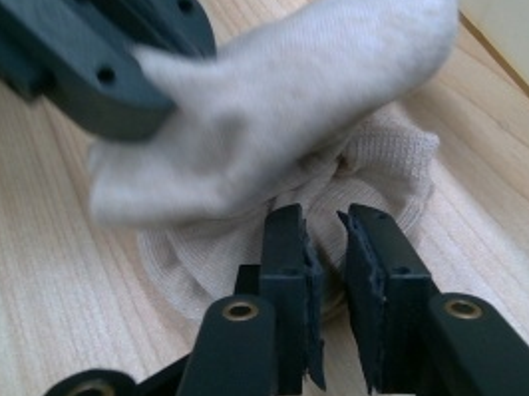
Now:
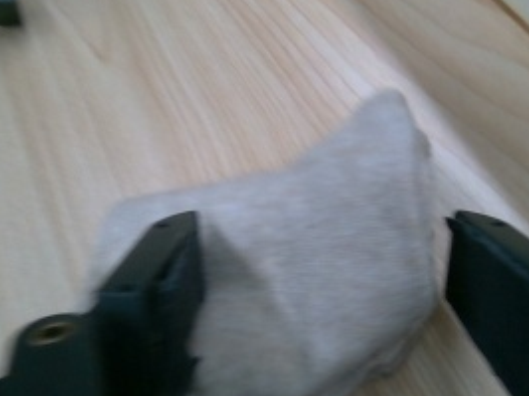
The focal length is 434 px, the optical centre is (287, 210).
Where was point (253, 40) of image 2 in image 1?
out of view
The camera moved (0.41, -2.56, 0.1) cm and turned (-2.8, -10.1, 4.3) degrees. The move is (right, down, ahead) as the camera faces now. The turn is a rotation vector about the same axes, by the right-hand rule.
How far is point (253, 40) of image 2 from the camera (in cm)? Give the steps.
Same point in image 1: out of view, so can't triangulate
Depth by eye ~ 16.1 cm
